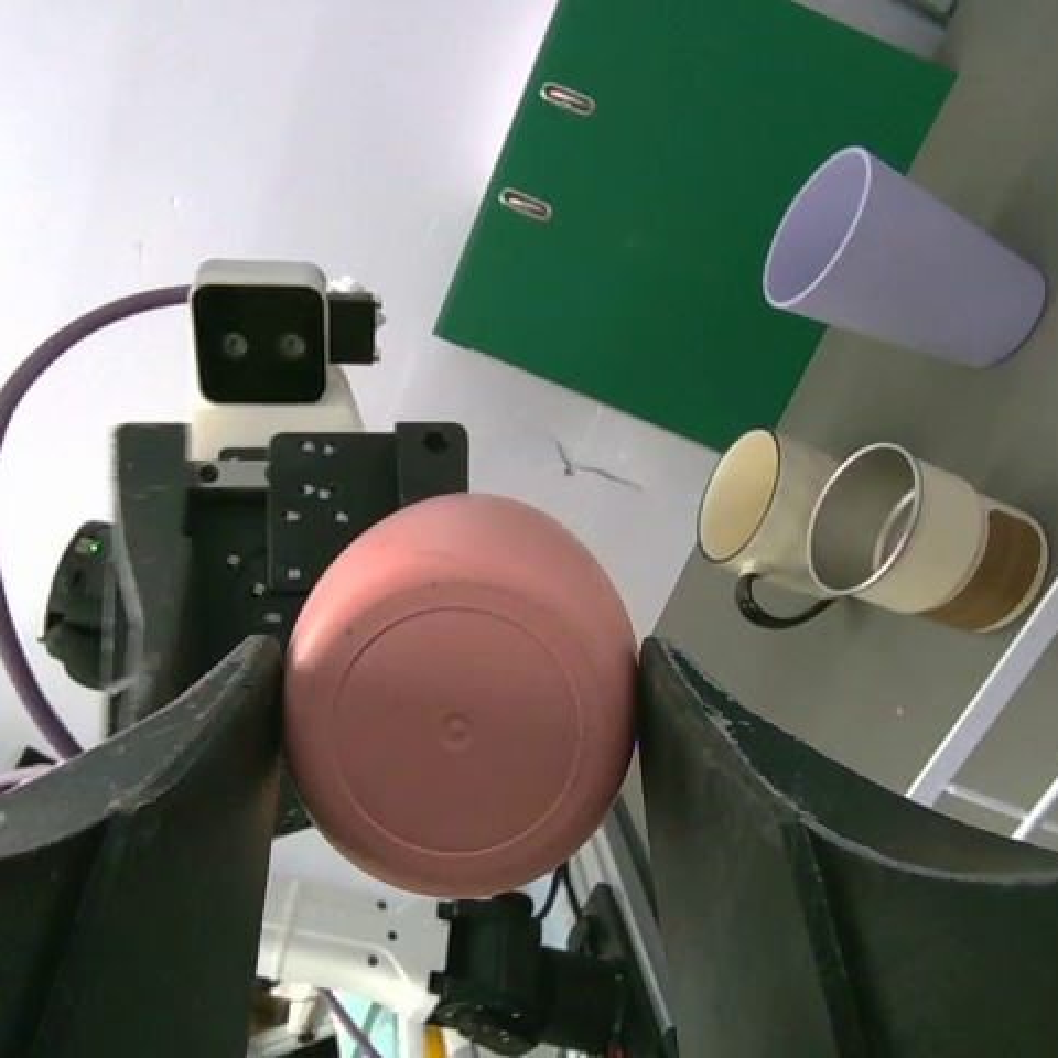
will need to grip the beige-olive handled mug @ (904, 538), how wide is it
Answer in mm.

Around 68 millimetres

which is nearer, the dish rack or the pale peach pearly mug @ (463, 660)

The pale peach pearly mug

What's the grasp width for the pale peach pearly mug @ (463, 660), in mm?

Around 51 millimetres

Length of the lilac plastic tumbler, in mm?

Around 143 millimetres

